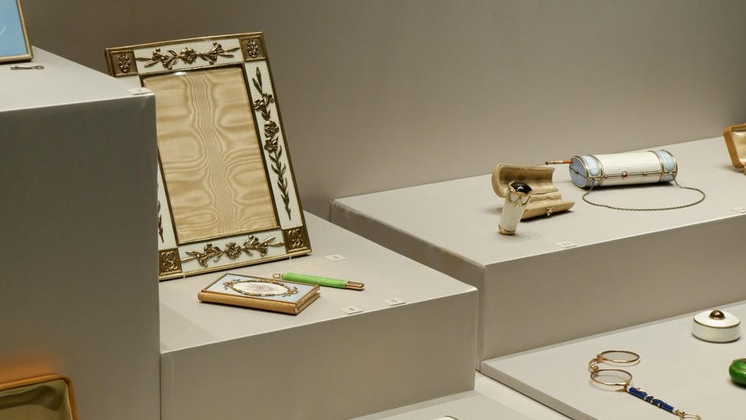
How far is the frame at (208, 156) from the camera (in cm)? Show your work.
Edges: (183, 40), (236, 268)
Physical size ≈ 21.1 cm
Apparent size = √((236 − 183)² + (268 − 40)²) = 234 px
Focal length ≈ 1540 px
Depth = focal length × physical size / apparent size = 1540 × 21.1 / 234 = 138.9 cm
